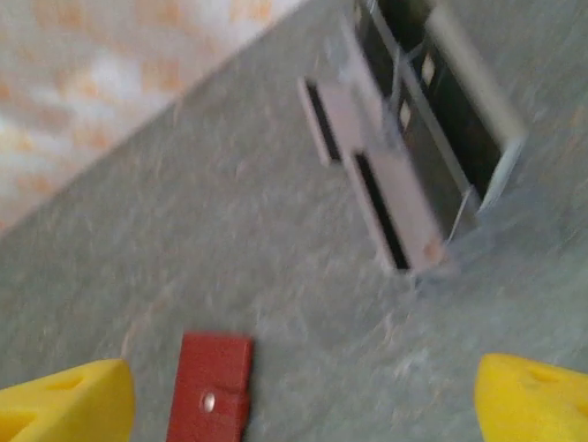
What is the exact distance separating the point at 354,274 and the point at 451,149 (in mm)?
142

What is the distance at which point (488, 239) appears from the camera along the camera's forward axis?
0.924 feet

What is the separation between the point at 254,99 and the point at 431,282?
0.267m

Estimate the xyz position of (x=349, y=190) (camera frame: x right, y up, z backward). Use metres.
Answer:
(0.044, 0.024, -0.356)

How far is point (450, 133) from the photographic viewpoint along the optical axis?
216mm

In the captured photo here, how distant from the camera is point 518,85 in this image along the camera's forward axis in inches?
11.72

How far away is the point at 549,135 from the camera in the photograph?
0.909 ft

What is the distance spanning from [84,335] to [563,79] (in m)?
0.525

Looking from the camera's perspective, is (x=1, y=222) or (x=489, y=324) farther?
(x=1, y=222)

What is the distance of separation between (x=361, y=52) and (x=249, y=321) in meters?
0.228

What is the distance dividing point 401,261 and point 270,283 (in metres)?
0.156

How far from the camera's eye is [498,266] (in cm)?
27.4

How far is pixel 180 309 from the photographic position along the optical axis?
0.435 metres

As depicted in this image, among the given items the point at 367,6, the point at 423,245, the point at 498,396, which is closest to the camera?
the point at 498,396

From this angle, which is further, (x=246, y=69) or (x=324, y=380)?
(x=246, y=69)

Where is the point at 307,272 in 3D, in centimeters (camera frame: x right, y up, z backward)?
(1.1, -4.1, -35.9)

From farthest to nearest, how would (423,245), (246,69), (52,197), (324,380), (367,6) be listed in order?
(52,197), (246,69), (324,380), (367,6), (423,245)

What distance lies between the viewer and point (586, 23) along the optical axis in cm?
28.2

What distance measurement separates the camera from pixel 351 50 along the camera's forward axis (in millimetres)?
320

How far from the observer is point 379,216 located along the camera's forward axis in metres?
0.258

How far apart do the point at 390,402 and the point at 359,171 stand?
14.9 cm

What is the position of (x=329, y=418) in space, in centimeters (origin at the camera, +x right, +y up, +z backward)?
(2.4, -13.5, -31.3)

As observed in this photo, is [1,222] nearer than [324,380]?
No
